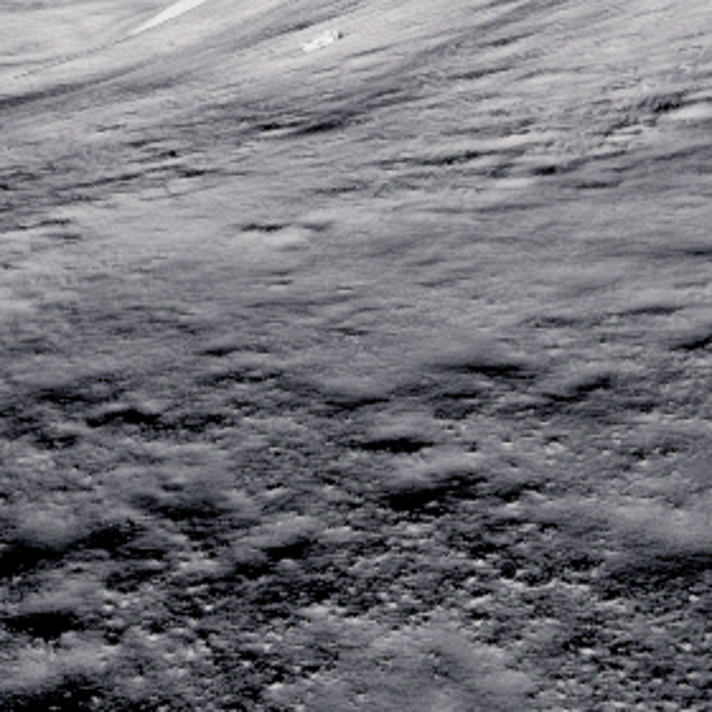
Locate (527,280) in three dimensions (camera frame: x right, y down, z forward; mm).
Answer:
(2390, -1125, 12783)

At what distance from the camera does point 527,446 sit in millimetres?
8811

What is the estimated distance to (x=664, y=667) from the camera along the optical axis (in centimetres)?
611

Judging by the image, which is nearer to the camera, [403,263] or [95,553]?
[95,553]

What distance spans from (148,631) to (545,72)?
884 inches

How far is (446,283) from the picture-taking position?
1327 cm

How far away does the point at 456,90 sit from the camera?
2616cm

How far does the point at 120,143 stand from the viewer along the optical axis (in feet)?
103

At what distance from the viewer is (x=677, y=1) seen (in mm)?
27671

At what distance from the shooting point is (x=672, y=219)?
552 inches

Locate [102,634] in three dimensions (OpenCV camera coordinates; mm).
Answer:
(-2208, 2419, 6821)

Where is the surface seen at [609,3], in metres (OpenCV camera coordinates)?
(8.32, -12.14, 30.14)

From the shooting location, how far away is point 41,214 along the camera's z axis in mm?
23099

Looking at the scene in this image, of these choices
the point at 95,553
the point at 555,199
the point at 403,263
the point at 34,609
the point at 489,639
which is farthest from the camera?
the point at 555,199

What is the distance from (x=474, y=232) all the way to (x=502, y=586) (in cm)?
930

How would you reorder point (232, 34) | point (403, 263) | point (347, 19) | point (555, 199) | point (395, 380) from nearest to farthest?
point (395, 380)
point (403, 263)
point (555, 199)
point (347, 19)
point (232, 34)

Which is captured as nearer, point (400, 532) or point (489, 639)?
point (489, 639)

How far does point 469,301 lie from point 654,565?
602cm

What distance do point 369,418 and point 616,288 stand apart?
4.32m

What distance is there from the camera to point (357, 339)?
11.9 meters

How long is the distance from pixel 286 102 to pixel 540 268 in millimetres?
20462

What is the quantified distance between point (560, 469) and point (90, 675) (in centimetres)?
475

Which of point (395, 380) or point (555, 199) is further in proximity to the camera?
point (555, 199)
